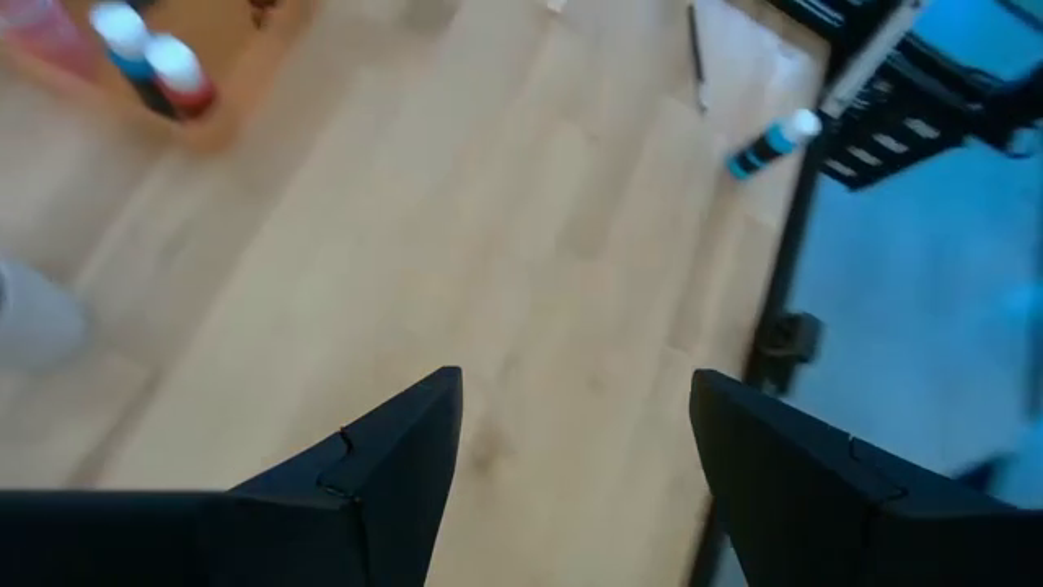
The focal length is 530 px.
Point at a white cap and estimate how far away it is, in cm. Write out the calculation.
Pixel: (168, 54)
Edge pixels: (160, 79), (189, 50)
Apparent span = √((189 - 160)² + (79 - 50)²) = 41 px
Physical span ≈ 2.7 cm
Depth = focal length × physical span / apparent span = 530 × 2.7 / 41 = 34.9 cm
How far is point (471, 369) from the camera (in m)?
0.465
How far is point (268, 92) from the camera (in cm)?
46.4
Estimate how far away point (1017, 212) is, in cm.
203.6
